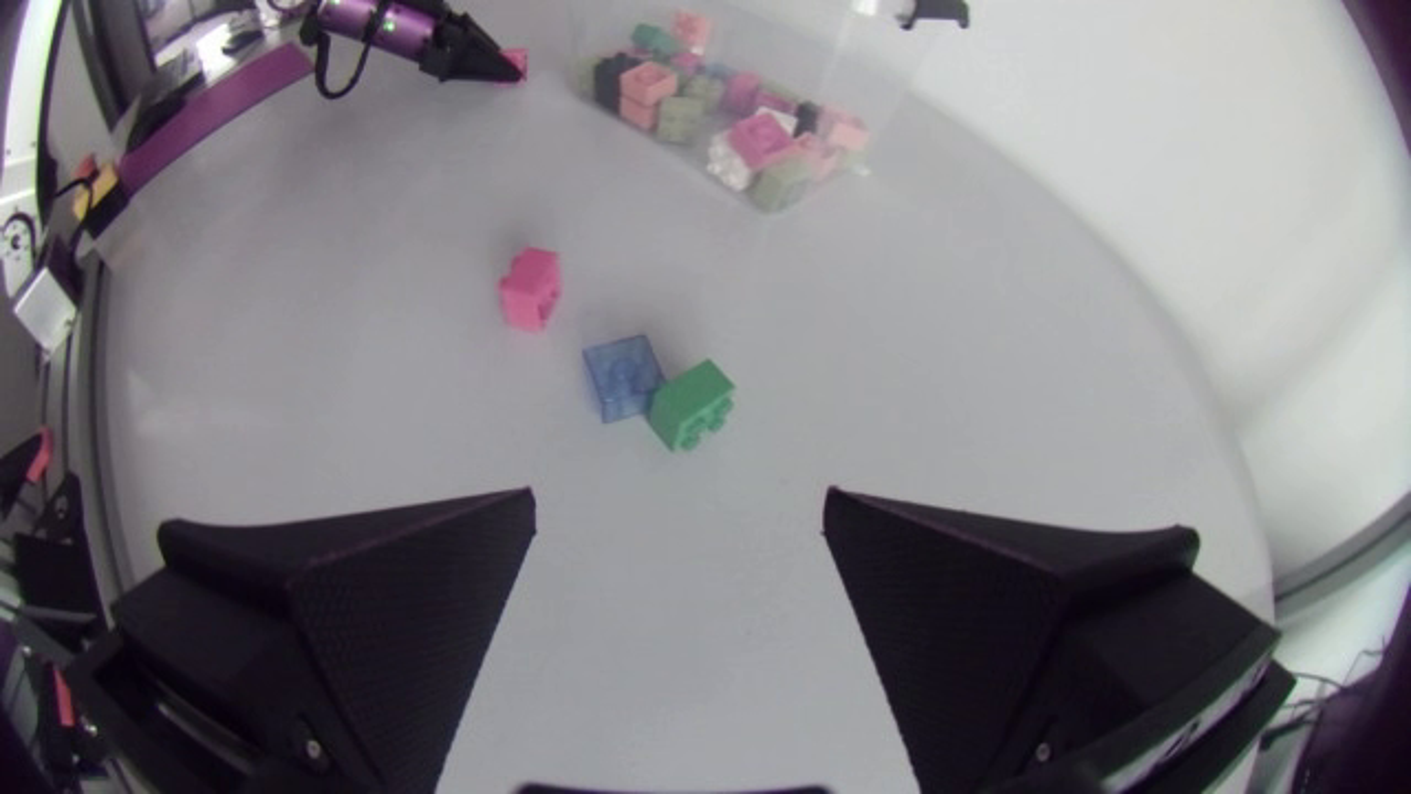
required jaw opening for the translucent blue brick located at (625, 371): 3.0 centimetres
